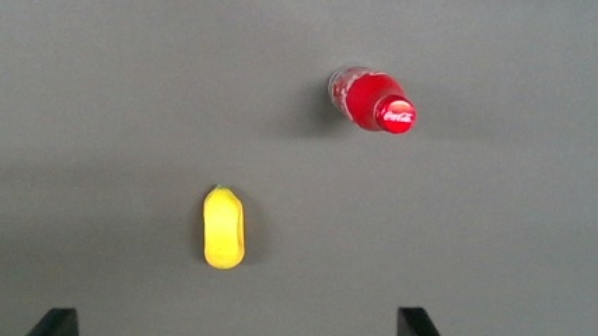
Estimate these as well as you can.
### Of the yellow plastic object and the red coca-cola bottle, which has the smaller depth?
red coca-cola bottle

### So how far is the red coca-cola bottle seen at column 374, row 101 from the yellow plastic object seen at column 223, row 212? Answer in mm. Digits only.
208

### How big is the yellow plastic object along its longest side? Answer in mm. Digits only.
84

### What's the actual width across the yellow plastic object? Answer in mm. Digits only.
41

